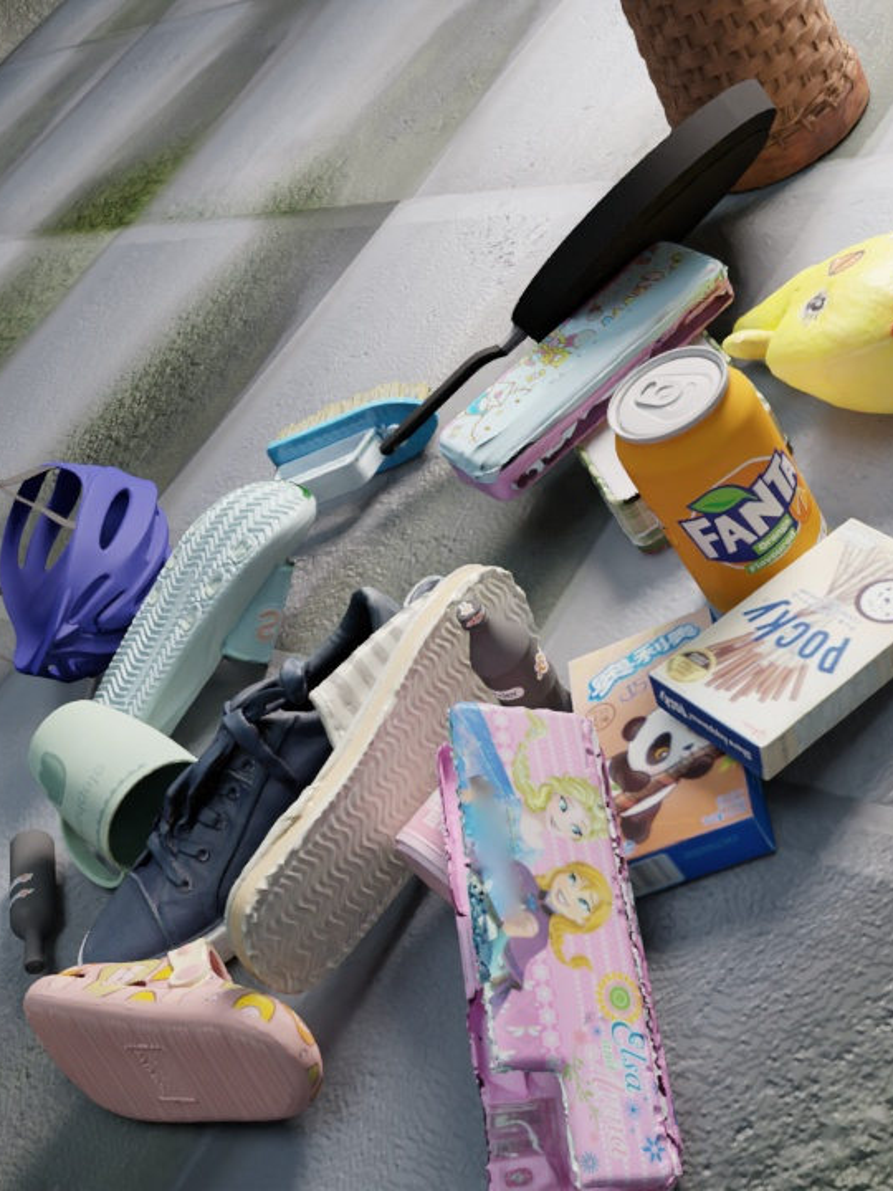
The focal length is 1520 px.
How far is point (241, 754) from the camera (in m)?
0.829
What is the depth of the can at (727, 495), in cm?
81.9
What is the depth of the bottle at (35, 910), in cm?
99.1
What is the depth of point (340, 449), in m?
1.104
